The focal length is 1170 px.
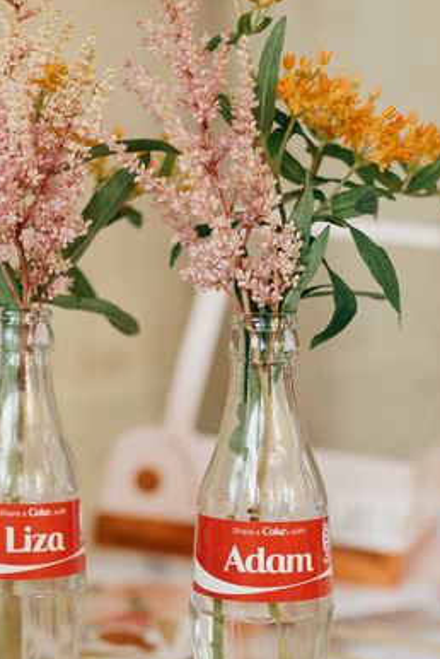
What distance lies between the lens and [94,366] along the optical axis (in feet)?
5.26

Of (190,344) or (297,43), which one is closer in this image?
(190,344)

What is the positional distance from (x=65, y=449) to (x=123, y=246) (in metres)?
0.93

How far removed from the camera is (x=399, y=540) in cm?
122

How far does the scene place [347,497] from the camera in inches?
49.6

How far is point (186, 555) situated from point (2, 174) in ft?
2.54

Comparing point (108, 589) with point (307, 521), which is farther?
point (108, 589)

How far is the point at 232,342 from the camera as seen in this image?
66 cm

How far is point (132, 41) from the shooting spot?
62.9 inches

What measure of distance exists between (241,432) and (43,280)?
0.14 metres

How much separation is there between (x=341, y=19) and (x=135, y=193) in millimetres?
1106

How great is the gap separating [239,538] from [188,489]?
679mm

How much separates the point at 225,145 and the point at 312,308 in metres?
0.94

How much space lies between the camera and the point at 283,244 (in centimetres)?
61

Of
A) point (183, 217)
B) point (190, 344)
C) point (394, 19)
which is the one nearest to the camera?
point (183, 217)

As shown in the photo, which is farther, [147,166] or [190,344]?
[190,344]

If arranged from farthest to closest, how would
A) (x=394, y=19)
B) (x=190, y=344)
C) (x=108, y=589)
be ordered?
(x=394, y=19)
(x=190, y=344)
(x=108, y=589)

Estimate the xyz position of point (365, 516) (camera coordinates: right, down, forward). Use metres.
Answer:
(0.15, 0.20, 1.25)

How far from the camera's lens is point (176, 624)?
104 centimetres

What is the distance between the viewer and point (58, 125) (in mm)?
638

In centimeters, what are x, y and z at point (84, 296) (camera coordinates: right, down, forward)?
(-8, -2, 73)

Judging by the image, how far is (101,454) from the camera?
1630mm

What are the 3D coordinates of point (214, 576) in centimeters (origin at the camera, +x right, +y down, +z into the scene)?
(0, 14, 65)
